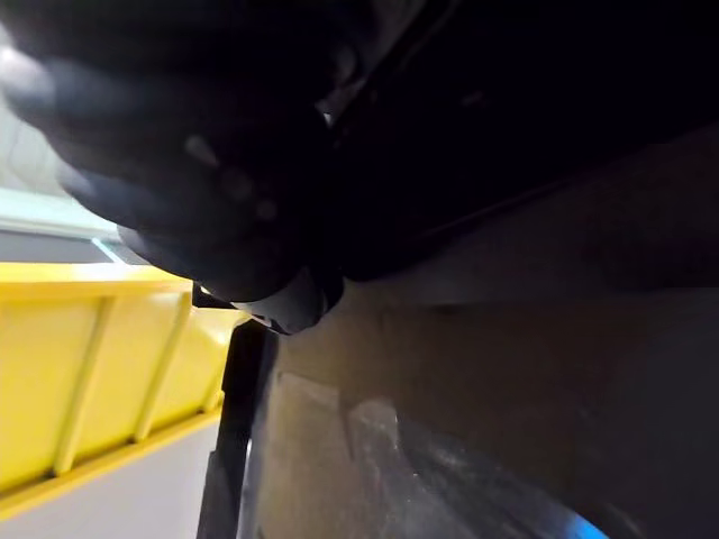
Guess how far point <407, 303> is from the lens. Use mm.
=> 89
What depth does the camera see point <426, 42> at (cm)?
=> 5.3
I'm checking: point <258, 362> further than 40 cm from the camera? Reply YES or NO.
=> NO
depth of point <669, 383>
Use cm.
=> 6.7
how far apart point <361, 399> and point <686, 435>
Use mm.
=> 77
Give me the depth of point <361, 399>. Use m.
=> 0.110
